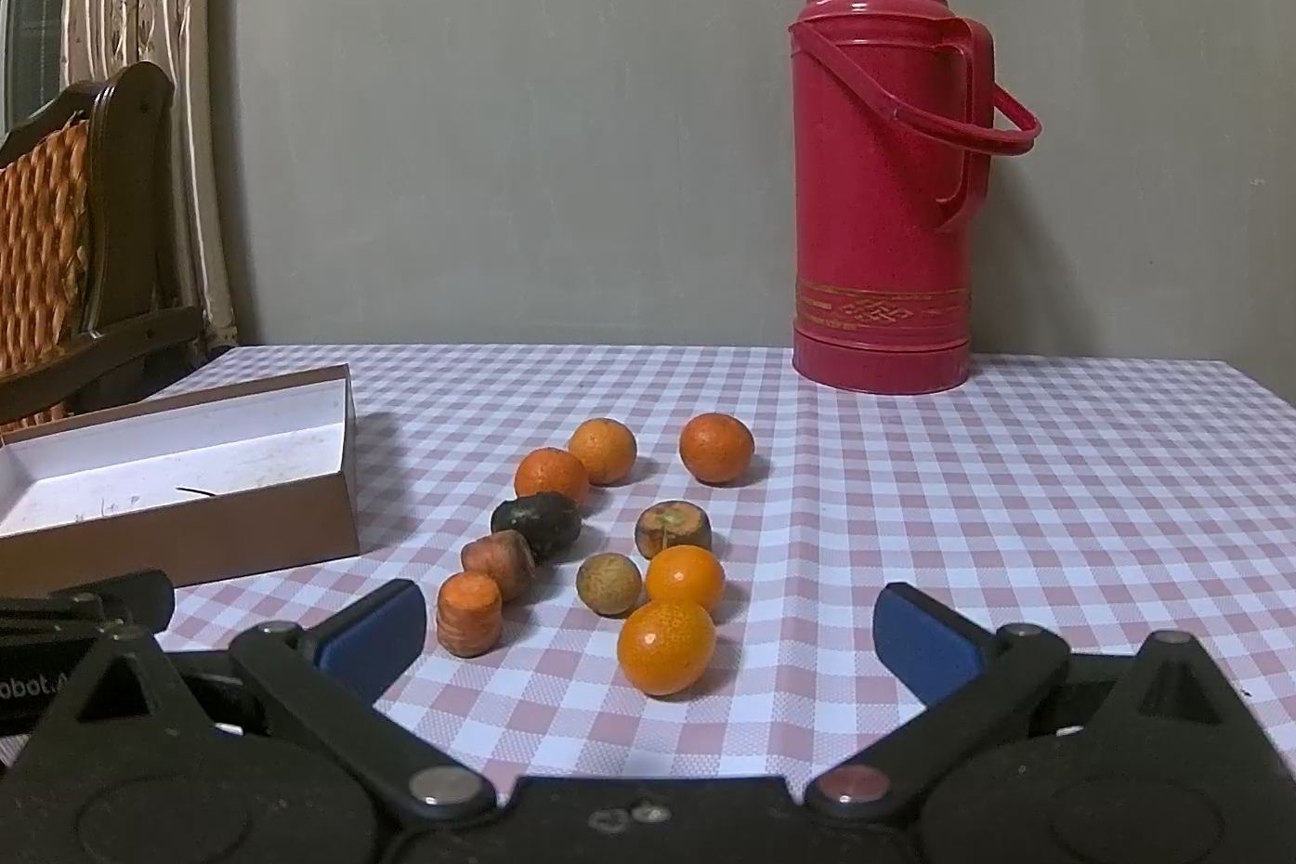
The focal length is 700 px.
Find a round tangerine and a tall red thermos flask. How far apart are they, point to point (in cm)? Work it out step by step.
Round tangerine: at (666, 642), depth ≈ 22.5 cm
Tall red thermos flask: at (903, 155), depth ≈ 44.7 cm
Gap across the image ≈ 31.7 cm
Depth gap = 44.7 − 22.5 = 22.2 cm
Total distance = √(gap across the image² + depth gap²) = √(31.7² + 22.2²) = 38.7 cm
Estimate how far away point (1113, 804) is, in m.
0.046
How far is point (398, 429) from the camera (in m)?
0.494
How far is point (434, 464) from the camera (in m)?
0.434
